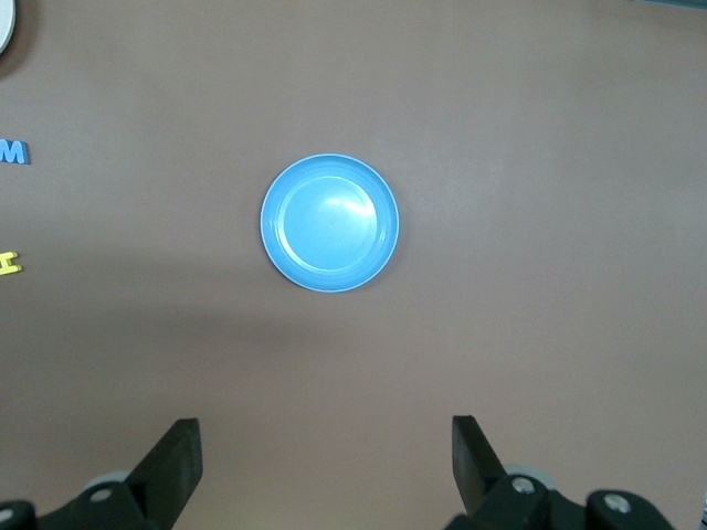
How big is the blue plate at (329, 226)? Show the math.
True size ~ 19.7 cm
Edge pixels: (329, 154), (329, 292)
Size in the image = 292 - 154 = 138 px
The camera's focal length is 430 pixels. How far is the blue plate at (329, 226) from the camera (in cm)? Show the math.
Depth = focal length * true size / size in the image = 430 * 19.7 / 138 = 61.4 cm
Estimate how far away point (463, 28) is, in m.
0.61
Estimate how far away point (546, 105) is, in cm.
62.6
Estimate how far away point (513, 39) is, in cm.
61.4
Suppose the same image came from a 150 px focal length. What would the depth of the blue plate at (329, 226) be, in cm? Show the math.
Depth = focal length * true size / size in the image = 150 * 19.7 / 138 = 21.4 cm
